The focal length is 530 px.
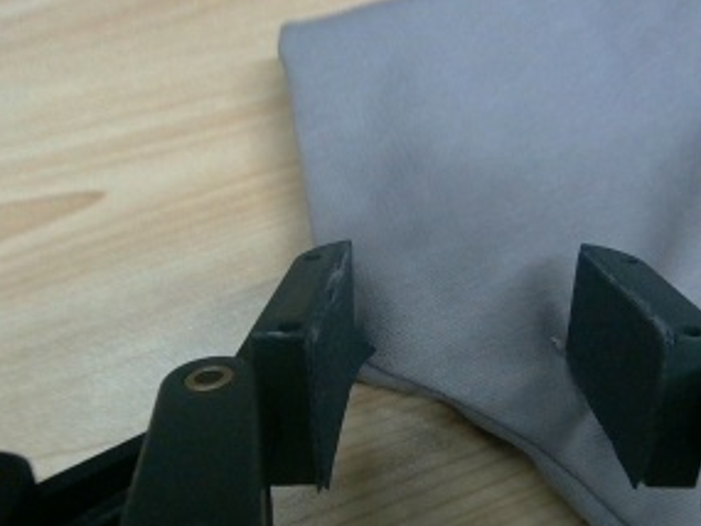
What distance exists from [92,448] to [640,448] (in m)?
0.103

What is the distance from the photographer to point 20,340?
0.126 metres

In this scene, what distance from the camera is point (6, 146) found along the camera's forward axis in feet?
0.504

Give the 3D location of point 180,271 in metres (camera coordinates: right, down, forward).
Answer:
(-0.040, 0.002, 0.132)

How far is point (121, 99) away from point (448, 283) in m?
0.112

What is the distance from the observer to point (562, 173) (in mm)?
123

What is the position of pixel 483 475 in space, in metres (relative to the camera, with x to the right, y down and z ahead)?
(0.027, 0.043, 0.106)

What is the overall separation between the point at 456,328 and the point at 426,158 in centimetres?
4.3

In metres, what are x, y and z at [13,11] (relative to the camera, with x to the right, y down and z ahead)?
(-0.104, -0.079, 0.180)

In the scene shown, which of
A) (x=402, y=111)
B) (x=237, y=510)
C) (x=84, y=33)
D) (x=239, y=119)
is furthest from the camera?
(x=84, y=33)

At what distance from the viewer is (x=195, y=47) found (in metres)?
0.168

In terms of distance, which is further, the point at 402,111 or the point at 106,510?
the point at 402,111

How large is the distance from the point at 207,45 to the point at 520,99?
9.6cm

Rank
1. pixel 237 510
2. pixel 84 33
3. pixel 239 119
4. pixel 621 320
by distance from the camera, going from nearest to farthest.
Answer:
pixel 237 510
pixel 621 320
pixel 239 119
pixel 84 33

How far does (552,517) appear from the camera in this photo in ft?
0.315

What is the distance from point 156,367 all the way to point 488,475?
0.075m

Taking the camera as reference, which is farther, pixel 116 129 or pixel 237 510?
pixel 116 129

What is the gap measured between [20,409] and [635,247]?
135 millimetres

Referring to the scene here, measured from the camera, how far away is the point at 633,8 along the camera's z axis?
0.516 feet

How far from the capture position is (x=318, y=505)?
0.346ft

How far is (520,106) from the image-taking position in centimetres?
13.3

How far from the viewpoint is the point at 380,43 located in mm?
141

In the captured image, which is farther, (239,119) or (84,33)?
(84,33)
